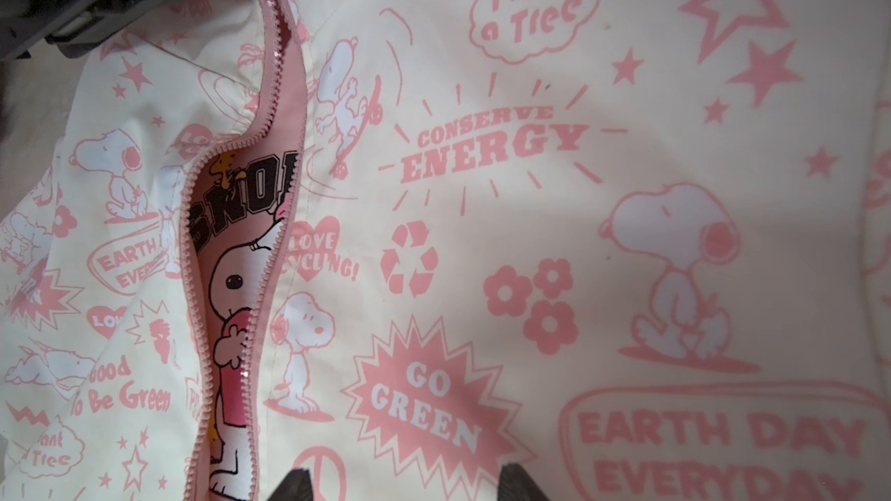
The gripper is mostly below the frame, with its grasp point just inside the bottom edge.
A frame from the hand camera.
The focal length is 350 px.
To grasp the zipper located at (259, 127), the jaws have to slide left.
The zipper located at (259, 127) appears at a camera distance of 19.0 cm.
